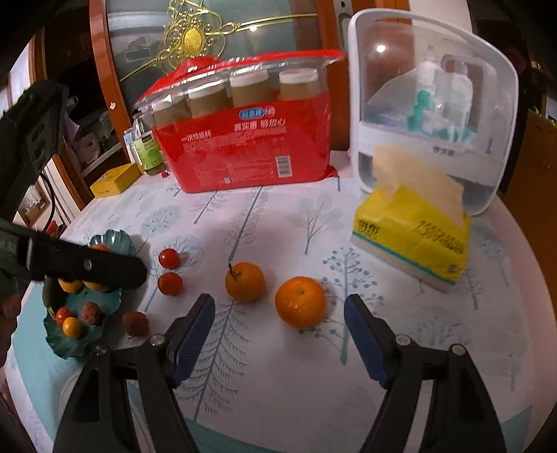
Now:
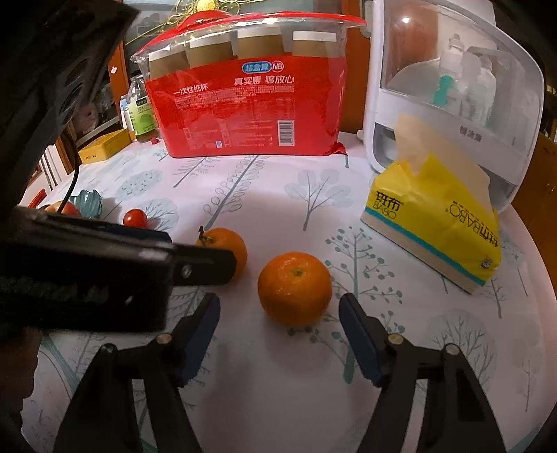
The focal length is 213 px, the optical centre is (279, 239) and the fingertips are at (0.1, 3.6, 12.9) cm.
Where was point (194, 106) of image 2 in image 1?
[201, 150]
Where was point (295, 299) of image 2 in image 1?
[301, 309]
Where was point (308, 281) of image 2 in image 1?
[309, 296]
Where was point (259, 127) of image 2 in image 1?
[260, 163]
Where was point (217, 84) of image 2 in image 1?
[219, 130]
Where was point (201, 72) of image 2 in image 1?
[204, 121]
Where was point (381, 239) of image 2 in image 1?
[366, 255]
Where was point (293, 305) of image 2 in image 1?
[301, 314]
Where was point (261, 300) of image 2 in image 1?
[278, 312]
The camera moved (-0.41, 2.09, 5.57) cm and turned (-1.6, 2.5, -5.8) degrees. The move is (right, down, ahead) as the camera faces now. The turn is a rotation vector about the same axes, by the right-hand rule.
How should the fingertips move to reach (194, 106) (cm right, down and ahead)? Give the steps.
Same point in image 1: (201, 150)
Lens distortion: too large to triangulate
Estimated depth ≈ 23.0 cm
Right of the camera ≈ -11.5 cm
Down from the camera ≈ -18.1 cm
From the fingertips = (right, down, depth) − fingertips = (-11.5, -18.1, 23.0) − (0.1, 3.6, 12.9) = (-11.6, -21.7, 10.1) cm
Would closing now pinch that exact spot? no
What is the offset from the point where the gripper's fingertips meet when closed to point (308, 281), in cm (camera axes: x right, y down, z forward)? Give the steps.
Same point in image 1: (309, 296)
Lens distortion: small
With the camera's turn undone = (309, 296) rotated by (1.6, -2.5, 5.8) degrees = (294, 292)
Disparity in x = 294 − 308 = -14 px
Pixels from centre = 294 − 279 = 15 px
Depth = (focal length × move right − pixels from centre × move ahead) ÷ disparity = (213 × (-0.41) − 15 × 5.57) ÷ (-14) = (-87.33 − 83.55) ÷ (-14) = -170.88 ÷ (-14) = 12.2 cm
Right of the camera = (x − centre x) × depth ÷ focal length = (308 − 279) × 12.2 ÷ 213 = 1.7 cm
Down from the camera = (y − centre y) × depth ÷ focal length = (281 − 239) × 12.2 ÷ 213 = 2.4 cm
From the fingertips = (right, down, depth) − fingertips = (1.7, 2.4, 12.2) − (0.1, 3.6, 12.9) = (1.6, -1.2, -0.7) cm
Would closing now pinch that exact spot? maybe
